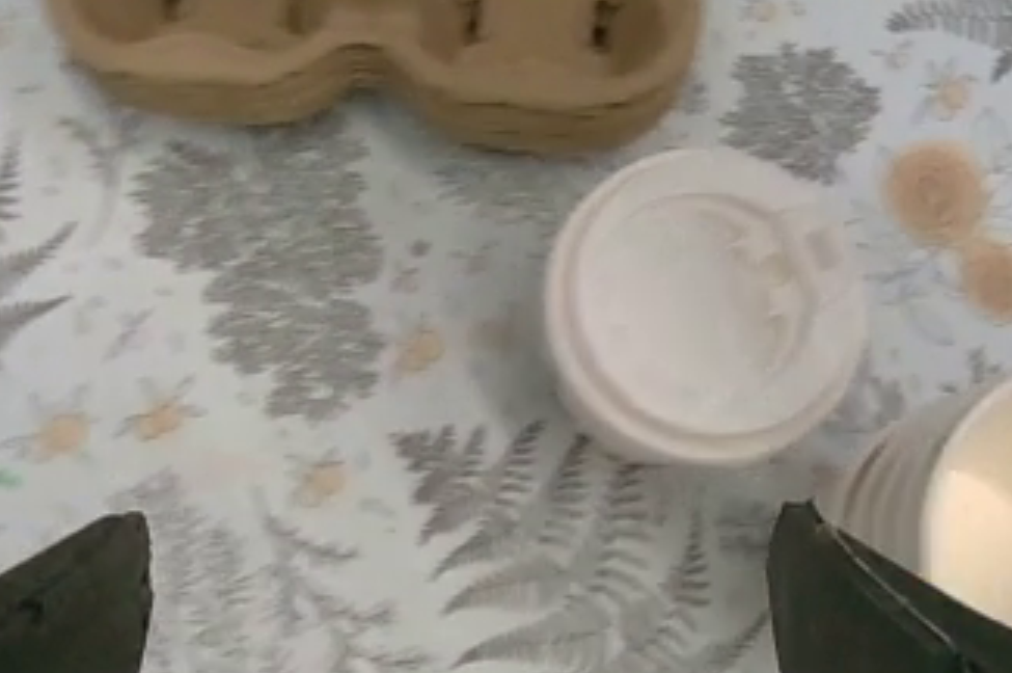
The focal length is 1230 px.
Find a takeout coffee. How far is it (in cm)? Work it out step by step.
Location: (705, 303)
Edges: (543, 308), (867, 308)
Span in pixels = 867 − 543 = 324 px
True span ≈ 8.6 cm
Depth = focal length × true span / span in pixels = 1230 × 8.6 / 324 = 32.6 cm
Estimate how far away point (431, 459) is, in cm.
43.6
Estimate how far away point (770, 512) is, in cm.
43.6
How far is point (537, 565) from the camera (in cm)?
42.9
